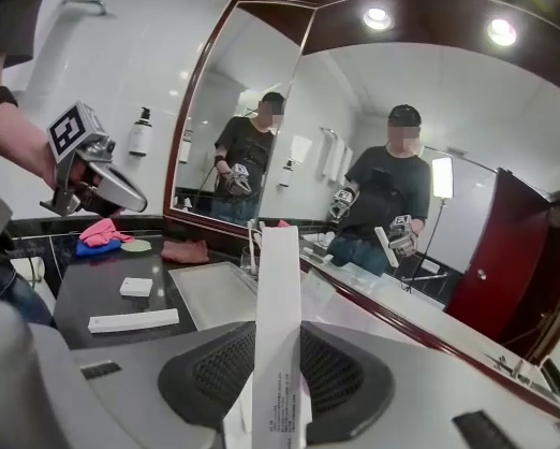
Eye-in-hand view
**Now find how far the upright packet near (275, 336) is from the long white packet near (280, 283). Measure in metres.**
0.039 metres

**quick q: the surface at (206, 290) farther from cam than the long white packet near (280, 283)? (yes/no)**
yes

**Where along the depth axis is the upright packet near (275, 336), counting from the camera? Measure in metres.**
0.096 metres

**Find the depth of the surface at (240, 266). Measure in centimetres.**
53.1 centimetres

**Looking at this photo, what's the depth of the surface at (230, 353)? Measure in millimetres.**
67 millimetres

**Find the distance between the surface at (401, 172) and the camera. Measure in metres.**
0.756 metres

